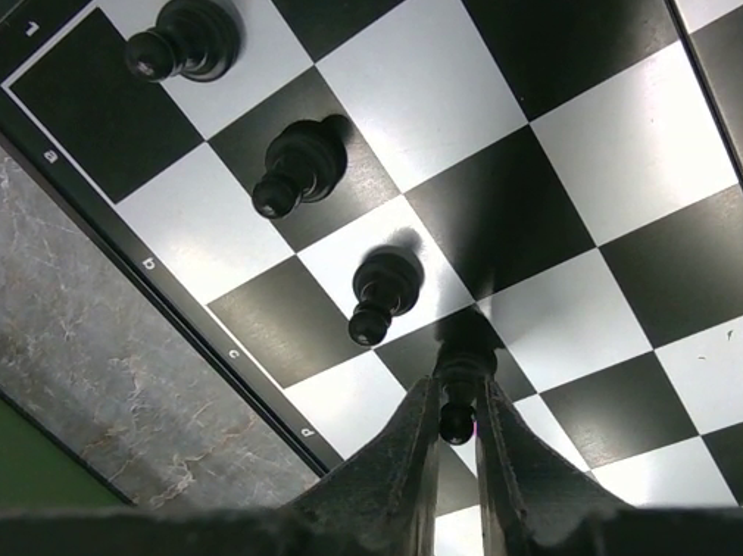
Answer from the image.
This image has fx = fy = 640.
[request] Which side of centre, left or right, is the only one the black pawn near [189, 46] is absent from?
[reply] right
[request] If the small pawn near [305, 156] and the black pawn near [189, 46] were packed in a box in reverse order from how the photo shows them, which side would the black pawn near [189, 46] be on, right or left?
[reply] right
